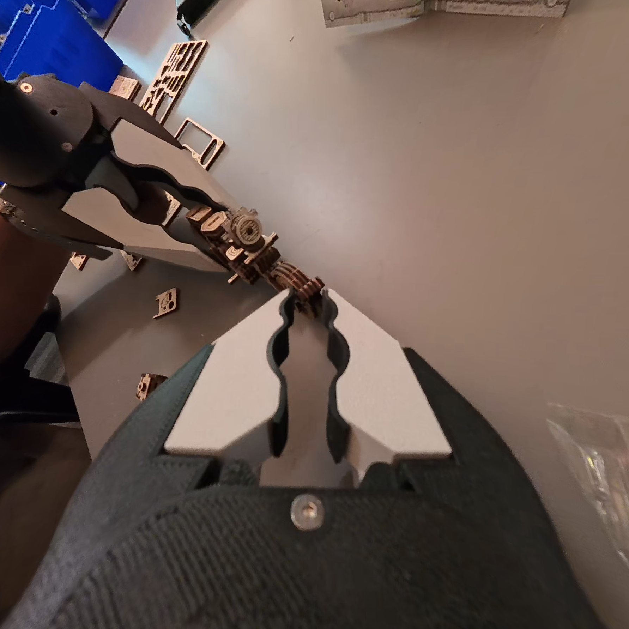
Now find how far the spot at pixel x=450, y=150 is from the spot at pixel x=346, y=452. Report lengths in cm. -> 18.0
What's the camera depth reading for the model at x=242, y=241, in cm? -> 14.5
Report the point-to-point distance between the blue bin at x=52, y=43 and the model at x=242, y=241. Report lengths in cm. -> 56.0
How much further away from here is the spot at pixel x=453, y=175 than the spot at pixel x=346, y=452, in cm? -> 9.2
